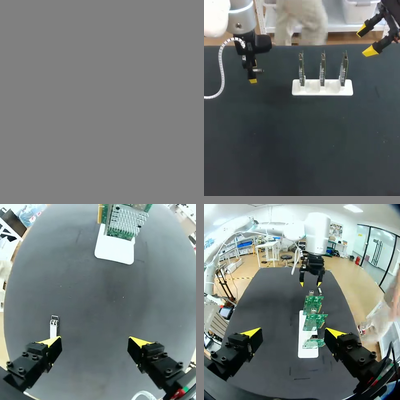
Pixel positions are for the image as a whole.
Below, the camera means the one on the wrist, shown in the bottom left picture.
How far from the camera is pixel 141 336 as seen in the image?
0.542 ft

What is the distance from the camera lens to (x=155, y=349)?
2.45 inches

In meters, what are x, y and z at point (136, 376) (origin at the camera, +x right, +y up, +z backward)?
(0.100, -0.185, -0.160)

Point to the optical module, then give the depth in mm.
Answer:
(53, 325), 152 mm

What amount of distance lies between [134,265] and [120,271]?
36mm

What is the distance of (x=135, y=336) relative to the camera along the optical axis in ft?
0.54

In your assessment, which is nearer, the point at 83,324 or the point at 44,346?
the point at 44,346

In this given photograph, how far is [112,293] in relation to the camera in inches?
6.56

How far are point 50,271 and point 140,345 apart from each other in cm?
19.5

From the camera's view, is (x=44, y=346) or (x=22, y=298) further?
(x=22, y=298)

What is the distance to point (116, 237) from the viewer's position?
13.3 centimetres

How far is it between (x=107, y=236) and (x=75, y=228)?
0.10 meters

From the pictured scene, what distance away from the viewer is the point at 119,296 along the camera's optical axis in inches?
6.57

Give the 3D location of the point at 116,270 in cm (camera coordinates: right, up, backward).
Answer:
(3.6, 6.1, -16.9)

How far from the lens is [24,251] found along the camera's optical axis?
16.1 centimetres

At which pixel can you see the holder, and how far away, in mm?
(114,250), 167 mm

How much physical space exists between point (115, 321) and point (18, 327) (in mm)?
224

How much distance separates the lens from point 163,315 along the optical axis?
0.17m
